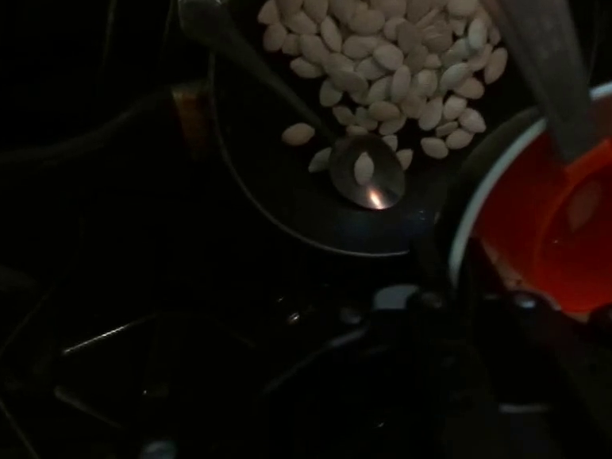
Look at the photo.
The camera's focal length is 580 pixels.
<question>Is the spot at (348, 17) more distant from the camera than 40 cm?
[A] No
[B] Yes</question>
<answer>[A]</answer>
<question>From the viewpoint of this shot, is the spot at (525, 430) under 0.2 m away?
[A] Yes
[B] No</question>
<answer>[A]</answer>
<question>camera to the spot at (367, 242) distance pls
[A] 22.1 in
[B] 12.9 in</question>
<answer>[B]</answer>
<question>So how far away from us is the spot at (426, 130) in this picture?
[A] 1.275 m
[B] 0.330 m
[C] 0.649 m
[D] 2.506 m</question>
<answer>[B]</answer>
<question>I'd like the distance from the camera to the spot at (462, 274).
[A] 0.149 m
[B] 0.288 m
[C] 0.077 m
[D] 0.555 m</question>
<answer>[A]</answer>
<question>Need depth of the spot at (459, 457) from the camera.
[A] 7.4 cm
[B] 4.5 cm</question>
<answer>[A]</answer>
